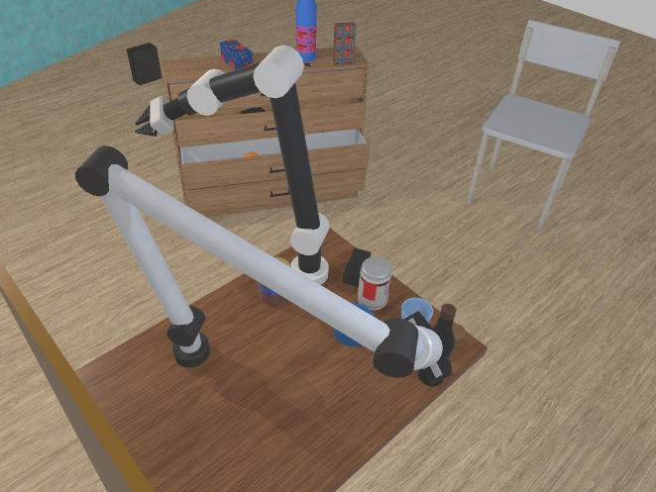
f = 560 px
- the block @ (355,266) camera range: 1.48 m
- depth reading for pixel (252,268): 0.89 m
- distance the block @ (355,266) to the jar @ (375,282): 0.14 m
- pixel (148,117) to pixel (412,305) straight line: 0.78 m
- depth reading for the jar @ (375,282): 1.35 m
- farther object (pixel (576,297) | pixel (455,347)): pixel (576,297)
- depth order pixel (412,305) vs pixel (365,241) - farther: pixel (365,241)
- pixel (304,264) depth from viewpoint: 1.44 m
